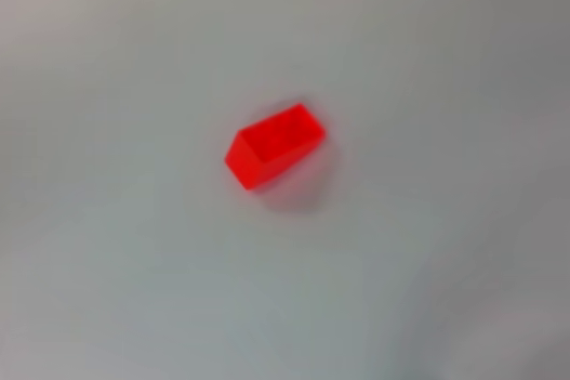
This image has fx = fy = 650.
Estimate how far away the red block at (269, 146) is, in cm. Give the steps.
Actual span: about 3.7 cm
Edges: (231, 168), (316, 120)
Apparent span = sqrt((316 - 231)^2 + (168 - 120)^2) = 98 px
Depth = focal length * actual span / apparent span = 650 * 3.7 / 98 = 24.5 cm
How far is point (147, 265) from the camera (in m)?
0.255
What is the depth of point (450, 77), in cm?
24.4
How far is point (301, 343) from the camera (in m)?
0.239
